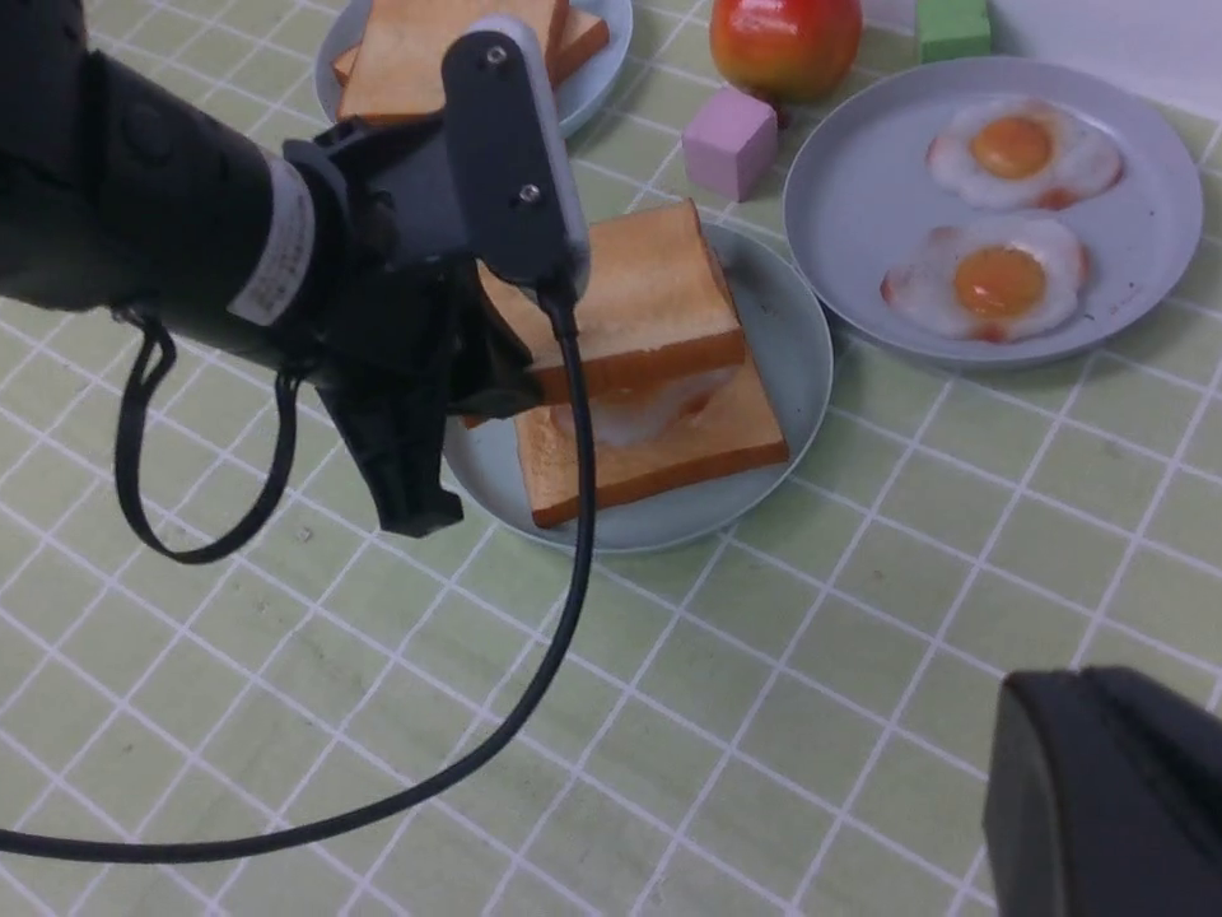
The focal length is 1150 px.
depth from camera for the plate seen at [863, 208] 0.582 m.
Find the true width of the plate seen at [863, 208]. 0.188 m.
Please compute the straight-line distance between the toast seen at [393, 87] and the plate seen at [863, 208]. 0.274 m.
